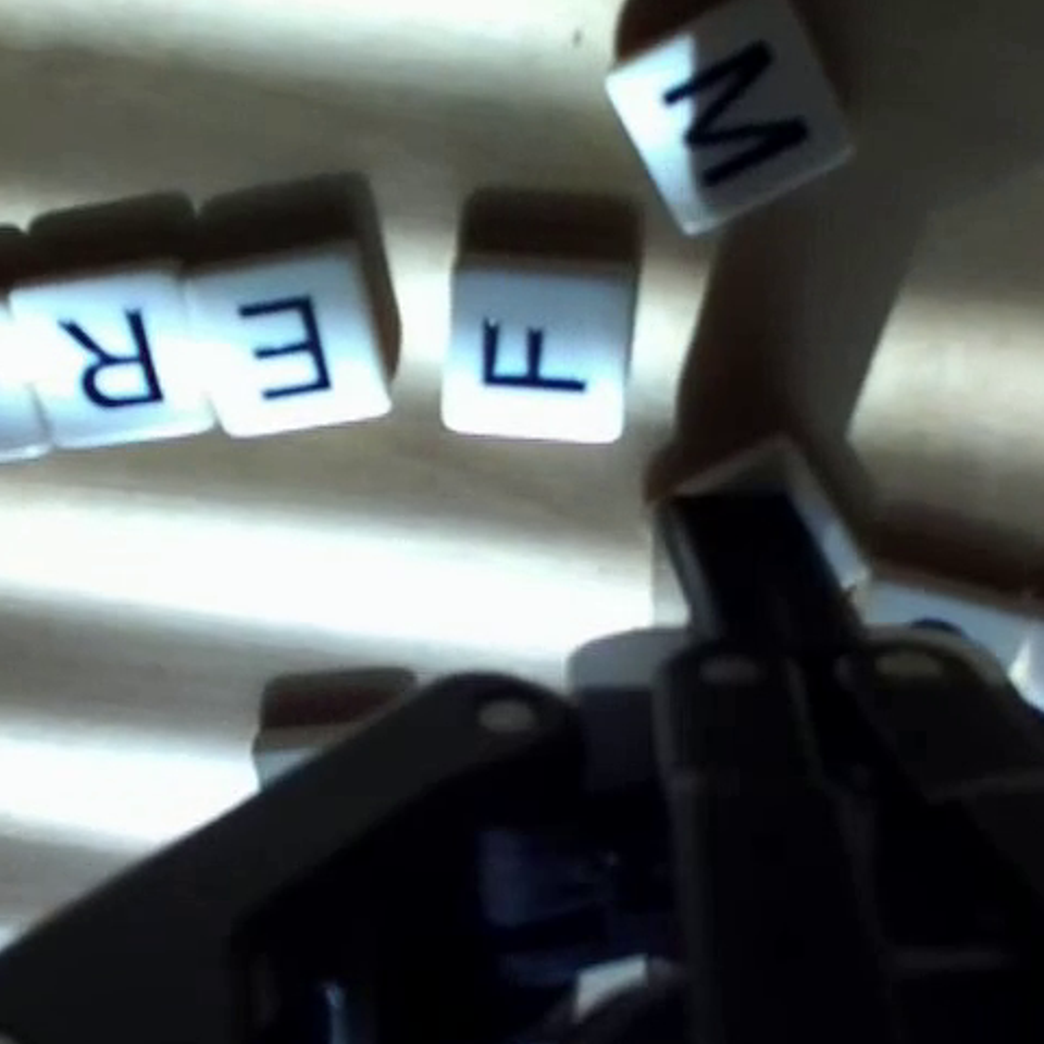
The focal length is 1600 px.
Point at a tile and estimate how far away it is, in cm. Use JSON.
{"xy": [725, 98], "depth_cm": 15.0}
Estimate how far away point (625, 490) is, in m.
0.174
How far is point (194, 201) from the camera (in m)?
0.164
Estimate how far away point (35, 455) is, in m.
0.179
